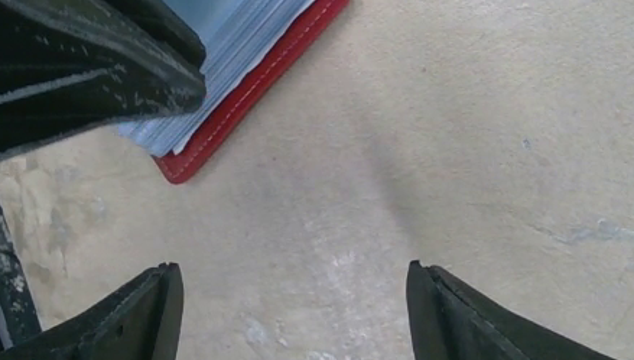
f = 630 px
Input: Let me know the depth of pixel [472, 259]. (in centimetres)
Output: 21.5 cm.
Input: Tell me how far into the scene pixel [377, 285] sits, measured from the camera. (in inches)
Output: 9.0 in.
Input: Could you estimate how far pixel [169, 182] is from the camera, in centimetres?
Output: 25.7 cm.
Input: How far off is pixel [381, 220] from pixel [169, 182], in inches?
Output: 3.6 in.
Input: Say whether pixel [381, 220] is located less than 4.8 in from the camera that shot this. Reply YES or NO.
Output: NO.
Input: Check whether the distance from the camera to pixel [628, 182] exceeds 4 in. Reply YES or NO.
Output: YES.
